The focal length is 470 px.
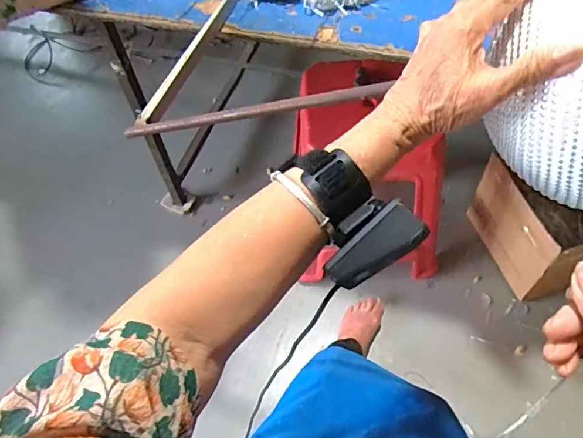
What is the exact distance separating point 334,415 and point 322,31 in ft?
1.787

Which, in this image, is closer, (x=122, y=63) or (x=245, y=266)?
(x=245, y=266)

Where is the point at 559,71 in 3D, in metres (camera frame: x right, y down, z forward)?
(0.163, -0.090, 0.278)

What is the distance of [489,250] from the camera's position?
1.220 m

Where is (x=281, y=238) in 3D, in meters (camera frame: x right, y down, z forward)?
(-0.006, 0.011, 0.300)

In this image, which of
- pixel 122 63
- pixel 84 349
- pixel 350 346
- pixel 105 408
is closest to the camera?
pixel 105 408

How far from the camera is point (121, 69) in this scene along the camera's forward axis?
37.86 inches

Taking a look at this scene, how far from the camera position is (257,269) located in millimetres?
295

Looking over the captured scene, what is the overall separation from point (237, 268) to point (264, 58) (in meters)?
1.460

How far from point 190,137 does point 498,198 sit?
865 millimetres

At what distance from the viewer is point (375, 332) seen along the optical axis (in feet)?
3.848

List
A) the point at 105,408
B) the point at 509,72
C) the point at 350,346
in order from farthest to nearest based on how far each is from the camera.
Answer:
the point at 350,346, the point at 509,72, the point at 105,408

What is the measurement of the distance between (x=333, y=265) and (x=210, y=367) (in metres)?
0.098

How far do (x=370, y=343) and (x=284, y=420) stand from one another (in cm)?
56.9

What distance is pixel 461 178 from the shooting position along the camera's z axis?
1.280 metres

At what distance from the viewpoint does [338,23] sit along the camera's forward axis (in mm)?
710

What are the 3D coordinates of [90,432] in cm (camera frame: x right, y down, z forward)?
(-9.0, 9.4, 22.2)

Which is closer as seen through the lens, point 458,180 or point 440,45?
point 440,45

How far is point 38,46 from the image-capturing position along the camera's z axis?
184.9cm

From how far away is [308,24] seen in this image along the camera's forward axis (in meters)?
0.714

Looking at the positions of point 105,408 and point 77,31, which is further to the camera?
point 77,31

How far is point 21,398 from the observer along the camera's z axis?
237 mm

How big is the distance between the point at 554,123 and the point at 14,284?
153.6 centimetres
